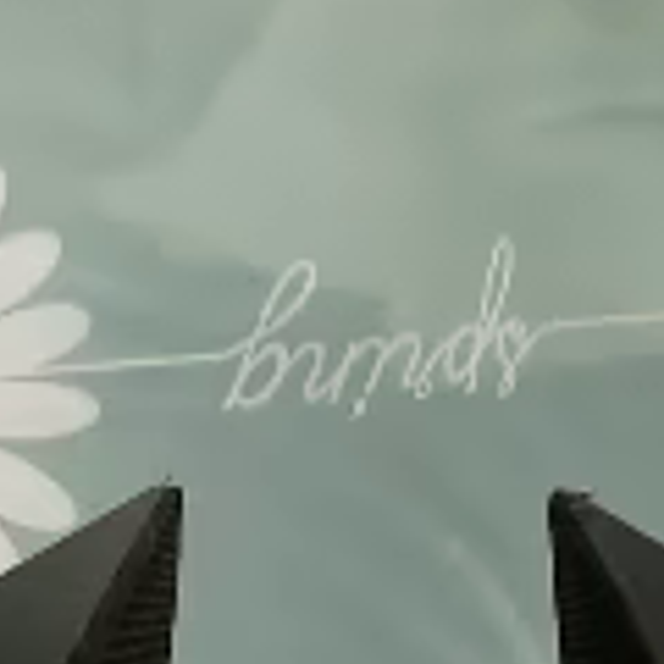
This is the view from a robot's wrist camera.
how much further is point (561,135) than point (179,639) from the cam 6.3 centimeters
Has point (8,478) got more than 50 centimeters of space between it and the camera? no
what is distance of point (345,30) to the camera 35.5 centimeters
